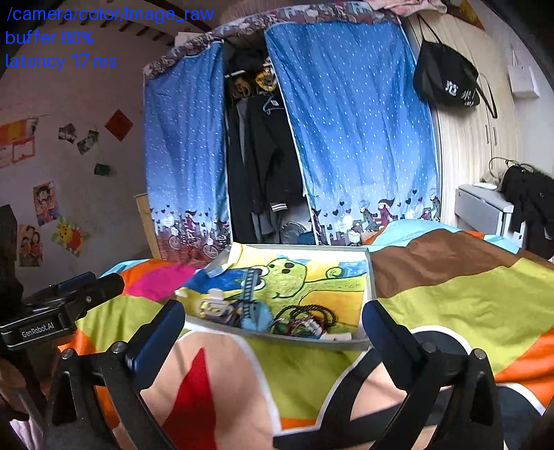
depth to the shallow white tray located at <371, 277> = 36.0 cm
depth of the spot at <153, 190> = 117.6 cm
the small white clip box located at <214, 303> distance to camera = 36.5 cm
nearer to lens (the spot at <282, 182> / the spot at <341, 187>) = the spot at <341, 187>
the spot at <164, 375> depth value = 28.5 cm
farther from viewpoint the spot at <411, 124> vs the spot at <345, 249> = the spot at <411, 124>
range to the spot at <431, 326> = 25.1 cm
